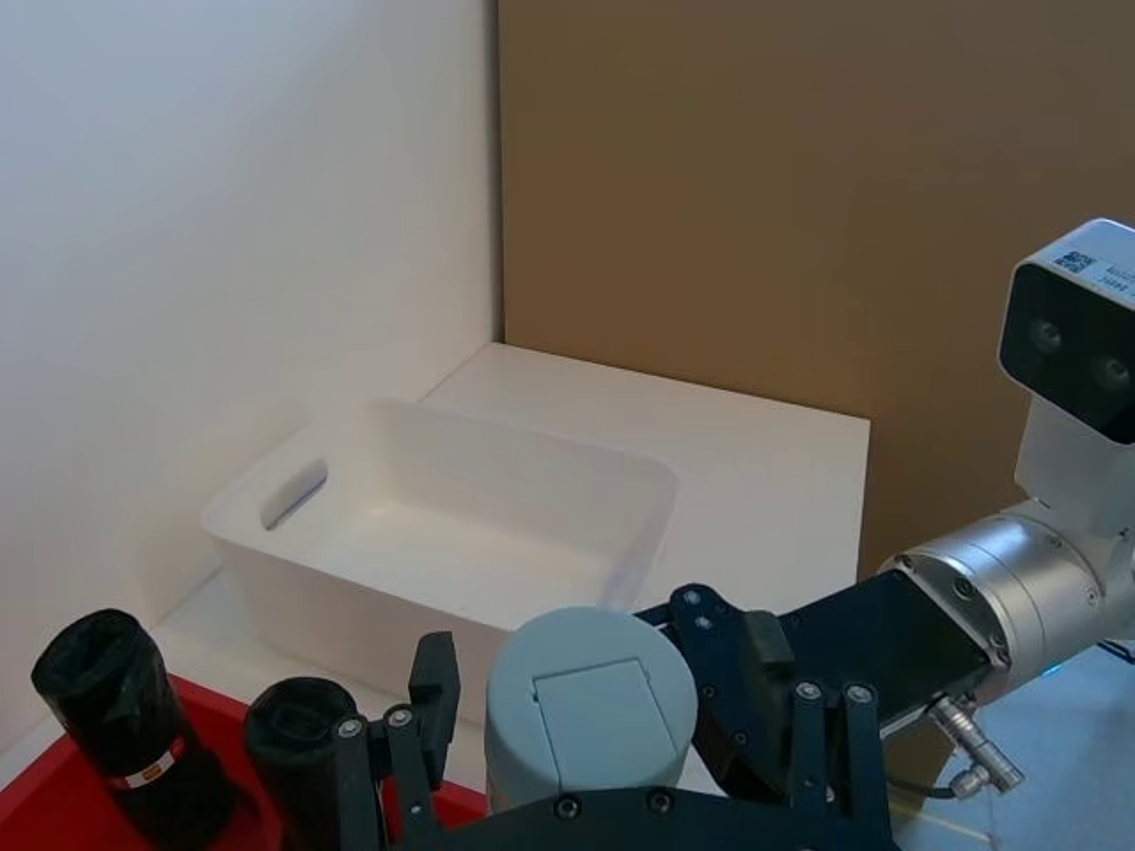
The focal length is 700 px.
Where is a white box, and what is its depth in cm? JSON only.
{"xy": [403, 522], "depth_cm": 63.0}
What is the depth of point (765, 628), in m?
0.177
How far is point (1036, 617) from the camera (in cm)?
23.2
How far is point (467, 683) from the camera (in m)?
0.430
